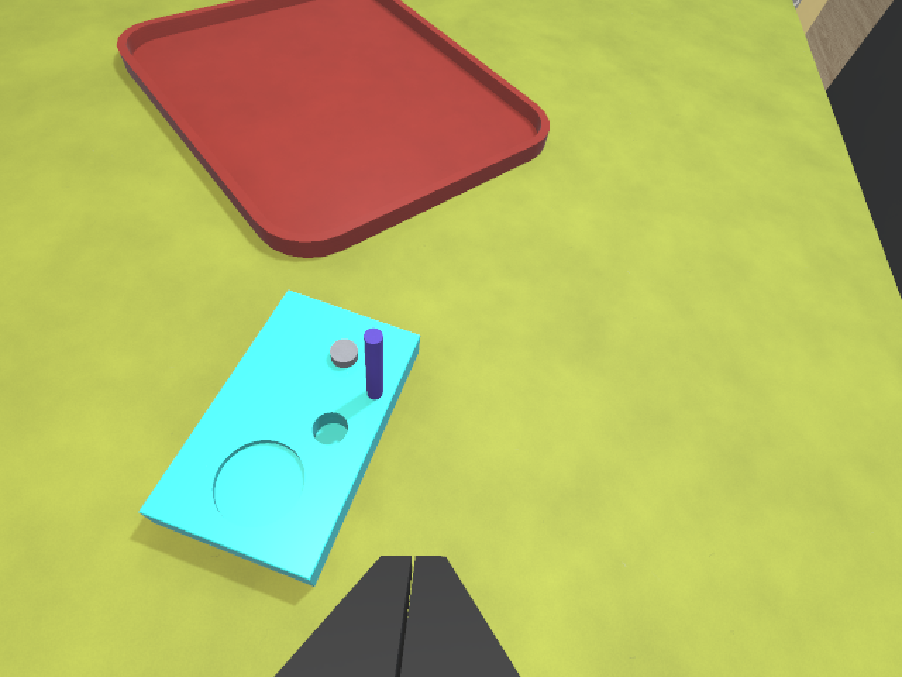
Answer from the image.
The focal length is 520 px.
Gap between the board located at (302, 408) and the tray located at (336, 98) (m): 0.042
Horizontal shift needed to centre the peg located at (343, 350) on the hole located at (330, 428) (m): 0.043
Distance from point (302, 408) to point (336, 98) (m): 0.297
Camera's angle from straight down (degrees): 34
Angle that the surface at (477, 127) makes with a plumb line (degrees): 90
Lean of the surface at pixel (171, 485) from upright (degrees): 90
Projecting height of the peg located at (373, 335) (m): 0.055
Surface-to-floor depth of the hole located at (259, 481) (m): 0.004
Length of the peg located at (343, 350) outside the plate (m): 0.006
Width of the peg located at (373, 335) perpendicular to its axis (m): 0.009
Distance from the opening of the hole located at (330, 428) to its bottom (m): 0.014
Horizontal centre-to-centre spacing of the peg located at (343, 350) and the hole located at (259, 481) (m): 0.078
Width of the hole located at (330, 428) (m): 0.018
